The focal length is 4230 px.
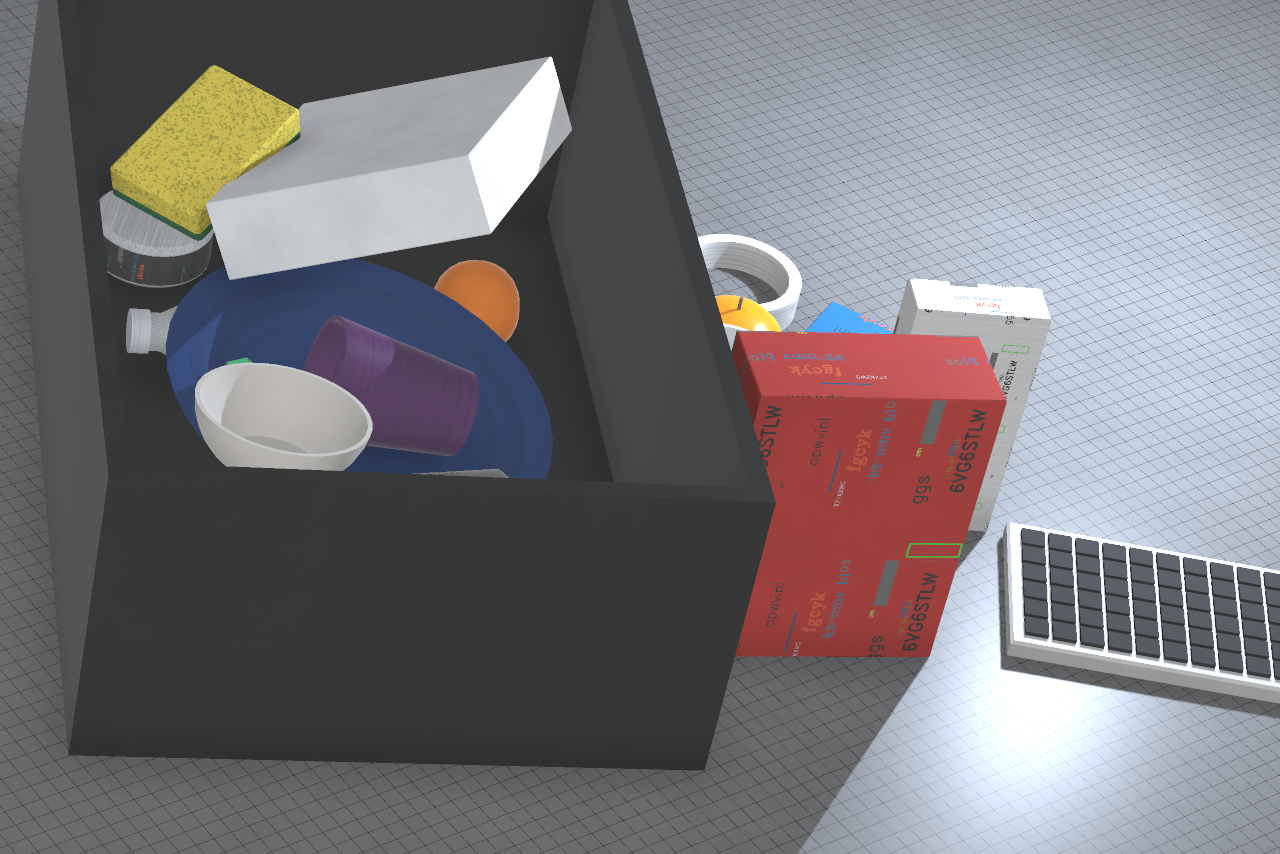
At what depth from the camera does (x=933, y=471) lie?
268.9cm

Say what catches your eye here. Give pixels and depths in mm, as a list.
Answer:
- sponge [202,149]: 2805 mm
- cup [398,387]: 2693 mm

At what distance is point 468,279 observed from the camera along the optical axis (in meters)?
2.92

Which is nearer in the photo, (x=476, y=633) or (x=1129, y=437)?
(x=476, y=633)

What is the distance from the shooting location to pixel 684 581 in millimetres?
2560

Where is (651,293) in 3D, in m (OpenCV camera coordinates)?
(0.008, -0.088, 2.796)

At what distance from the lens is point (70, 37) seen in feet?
9.13

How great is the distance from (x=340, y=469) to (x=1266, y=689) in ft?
2.16

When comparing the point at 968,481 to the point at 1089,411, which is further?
the point at 1089,411

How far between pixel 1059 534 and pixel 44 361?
69.9cm

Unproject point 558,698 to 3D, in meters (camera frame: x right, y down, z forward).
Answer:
(-0.050, 0.167, 2.604)

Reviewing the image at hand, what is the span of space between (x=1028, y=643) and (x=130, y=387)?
2.059 ft

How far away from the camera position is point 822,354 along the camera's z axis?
2.67m

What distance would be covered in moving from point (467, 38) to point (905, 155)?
1.417ft

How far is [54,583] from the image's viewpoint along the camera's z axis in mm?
2680

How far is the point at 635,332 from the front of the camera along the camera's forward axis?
2.83 metres

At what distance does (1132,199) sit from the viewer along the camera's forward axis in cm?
328.1

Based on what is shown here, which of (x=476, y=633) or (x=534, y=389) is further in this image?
(x=534, y=389)
